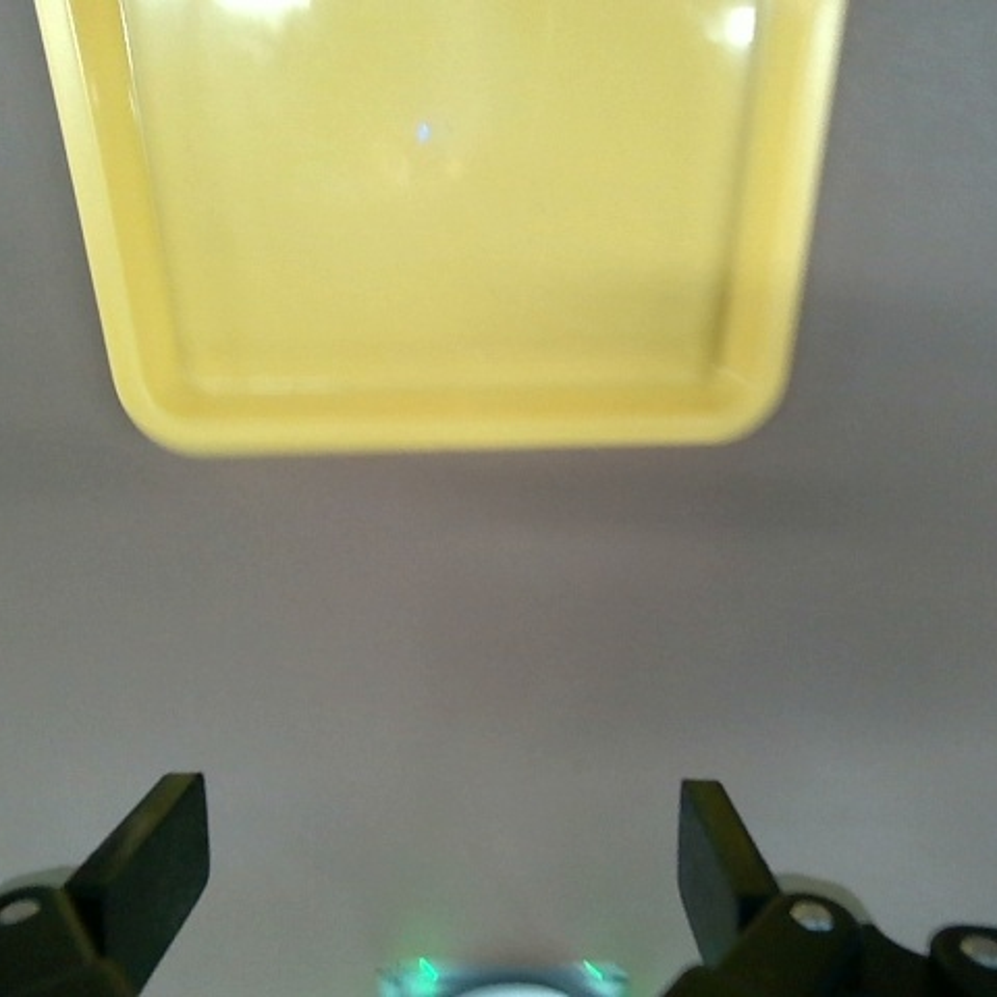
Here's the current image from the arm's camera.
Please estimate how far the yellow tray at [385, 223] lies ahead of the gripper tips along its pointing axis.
Estimated 25.1 cm.
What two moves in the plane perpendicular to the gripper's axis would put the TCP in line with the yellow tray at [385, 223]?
Move 4.5 cm left and 16.8 cm up.
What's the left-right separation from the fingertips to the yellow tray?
Around 4.5 cm left.
